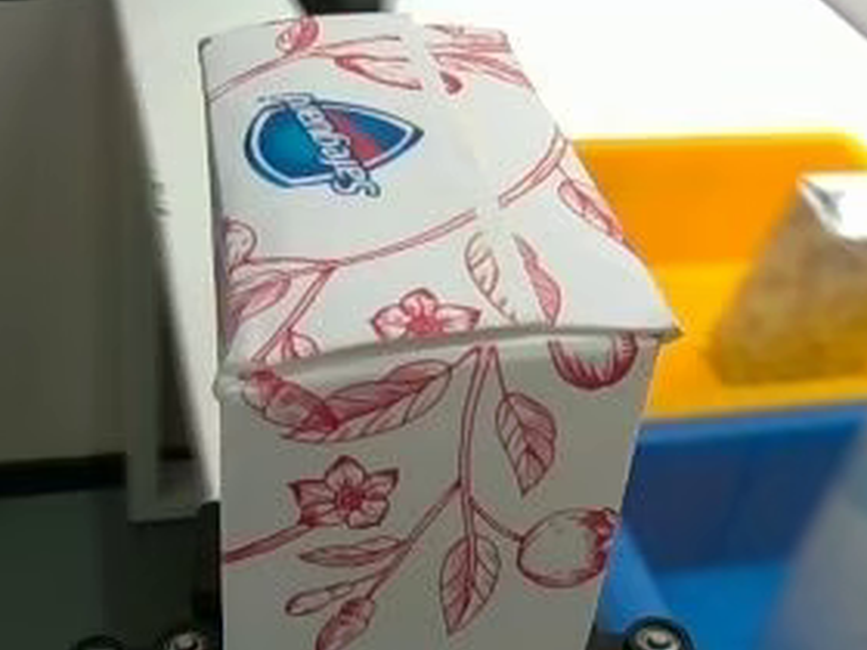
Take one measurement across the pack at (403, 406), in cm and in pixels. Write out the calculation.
Physical size ≈ 3.5 cm
Opposite edges: (220, 413), (647, 398)
Size in pixels = √((647 - 220)² + (413 - 398)²) = 427 px
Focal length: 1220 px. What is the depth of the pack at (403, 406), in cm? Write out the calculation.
Depth = focal length · physical size / size in pixels = 1220 · 3.5 / 427 = 10.0 cm
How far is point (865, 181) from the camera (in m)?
0.448
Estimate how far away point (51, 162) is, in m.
1.057
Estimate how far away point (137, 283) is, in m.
1.150
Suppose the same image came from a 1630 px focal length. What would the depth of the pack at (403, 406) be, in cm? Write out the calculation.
Depth = focal length · physical size / size in pixels = 1630 · 3.5 / 427 = 13.4 cm
